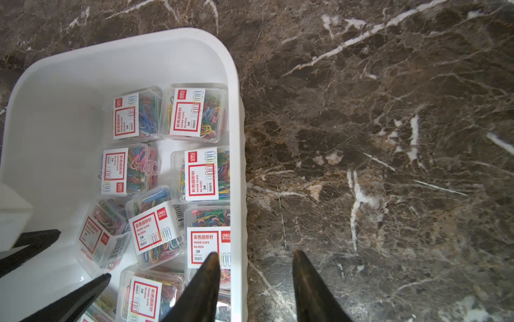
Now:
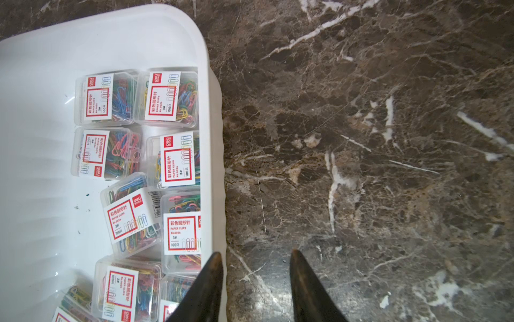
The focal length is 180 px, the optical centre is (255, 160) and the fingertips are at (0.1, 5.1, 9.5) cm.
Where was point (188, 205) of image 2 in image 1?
[211, 220]
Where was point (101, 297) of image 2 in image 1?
[125, 306]
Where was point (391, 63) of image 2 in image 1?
[416, 82]
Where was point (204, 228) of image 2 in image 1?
[233, 244]
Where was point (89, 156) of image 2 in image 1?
[110, 174]
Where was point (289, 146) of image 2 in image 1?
[311, 162]
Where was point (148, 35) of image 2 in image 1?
[177, 56]
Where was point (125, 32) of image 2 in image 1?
[156, 54]
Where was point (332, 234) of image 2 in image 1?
[354, 253]
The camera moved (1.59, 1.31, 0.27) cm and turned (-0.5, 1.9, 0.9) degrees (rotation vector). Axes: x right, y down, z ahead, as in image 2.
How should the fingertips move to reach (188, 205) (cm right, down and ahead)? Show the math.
Same point in image 1: (211, 220)
Lens distortion: small
Corrected for the turn = (211, 220) rotated by (0.5, -1.9, -0.9) degrees = (206, 220)
Disparity in x = 206 - 188 = 18 px
Pixels from centre = 206 - 255 = -49 px
Depth = (focal length · move right - pixels from centre · move ahead) / disparity = (180 · 1.59 - (-49) · 0.27) / 18 = (286.2 - (-13.23)) / 18 = 299.43 / 18 = 16.6 cm
Right of the camera ≈ -6.2 cm
Down from the camera ≈ 3.9 cm
Offset = (right, down, depth) - fingertips = (-6.2, 3.9, 16.6) - (0.1, 5.1, 9.5) = (-6.3, -1.2, 7.1) cm
Would the fingertips close on that exact spot? no
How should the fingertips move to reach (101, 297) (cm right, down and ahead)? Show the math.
Same point in image 1: (125, 306)
Lens distortion: small
Corrected for the turn = (125, 306) rotated by (0.5, -1.9, -0.9) degrees = (119, 309)
Disparity in x = 119 - 101 = 18 px
Pixels from centre = 119 - 255 = -136 px
Depth = (focal length · move right - pixels from centre · move ahead) / disparity = (180 · 1.59 - (-136) · 0.27) / 18 = (286.2 - (-36.72)) / 18 = 322.92 / 18 = 17.9 cm
Right of the camera ≈ -15.4 cm
Down from the camera ≈ 12.7 cm
Offset = (right, down, depth) - fingertips = (-15.4, 12.7, 17.9) - (0.1, 5.1, 9.5) = (-15.5, 7.6, 8.4) cm
Would the fingertips close on that exact spot? no
